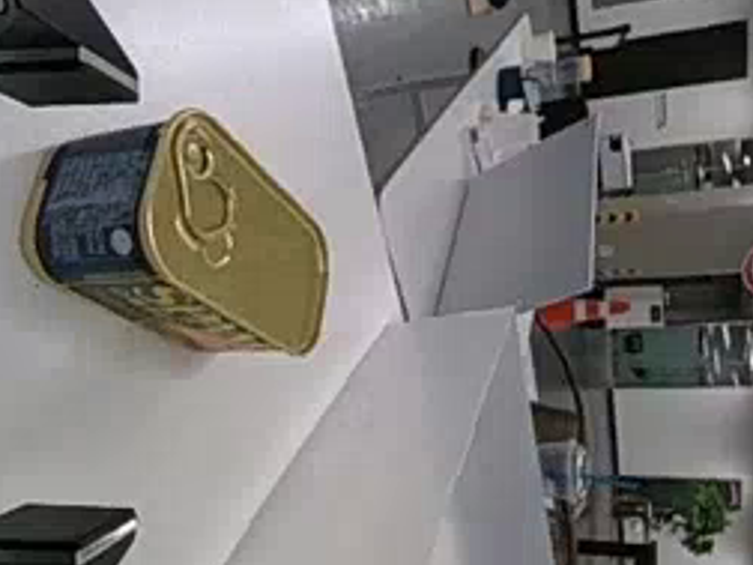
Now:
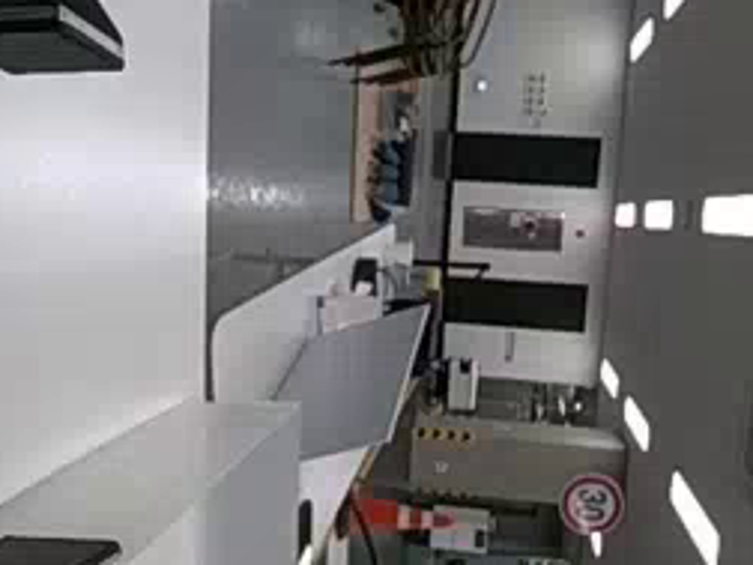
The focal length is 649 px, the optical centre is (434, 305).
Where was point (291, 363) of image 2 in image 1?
[458, 211]
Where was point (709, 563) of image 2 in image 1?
out of view
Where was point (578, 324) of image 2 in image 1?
[739, 69]
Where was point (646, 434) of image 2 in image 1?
out of view
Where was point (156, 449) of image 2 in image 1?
[381, 413]
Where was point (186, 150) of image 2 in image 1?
[313, 37]
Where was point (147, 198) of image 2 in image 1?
[289, 120]
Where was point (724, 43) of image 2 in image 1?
out of view
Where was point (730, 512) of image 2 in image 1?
out of view
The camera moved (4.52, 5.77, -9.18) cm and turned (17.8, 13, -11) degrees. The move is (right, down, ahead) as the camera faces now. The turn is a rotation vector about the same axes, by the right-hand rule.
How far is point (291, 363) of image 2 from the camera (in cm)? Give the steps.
Same point in image 1: (458, 211)
Lens distortion: small
Corrected for the turn = (458, 211) rotated by (-17.8, -13, 11) degrees = (307, 406)
Disparity in y = 406 − 363 = 43 px
Pixels from centre = 406 − 305 = 101 px
Depth = (focal length × move down − pixels from centre × move ahead) ÷ disparity = (649 × 5.77 − 101 × (-9.18)) ÷ 43 = (3744.73 − (-927.18)) ÷ 43 = 4671.91 ÷ 43 = 108.6 cm
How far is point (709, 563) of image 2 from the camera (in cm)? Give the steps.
Same point in image 1: out of view, so can't triangulate
Estimated depth ≈ 468.9 cm
